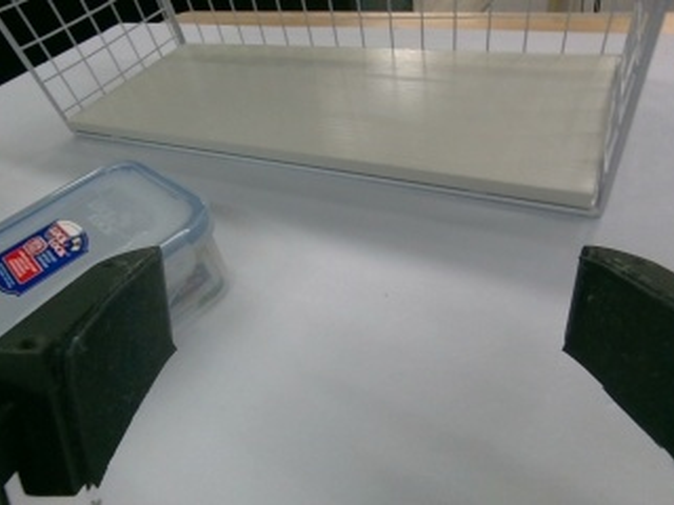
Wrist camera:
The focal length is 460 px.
Q: What depth does the camera see the surface at (x=137, y=238) at (centimeters)?
A: 18.4 centimeters
Q: The surface at (x=477, y=346) is how far from the camera (centimeters)?
A: 18.0 centimeters
Q: Which sits closer to the camera, the surface at (x=628, y=213) or the surface at (x=367, y=367), in this frame?
A: the surface at (x=367, y=367)
Q: For this photo, is the surface at (x=415, y=402) or the surface at (x=418, y=272) closer to the camera?
A: the surface at (x=415, y=402)
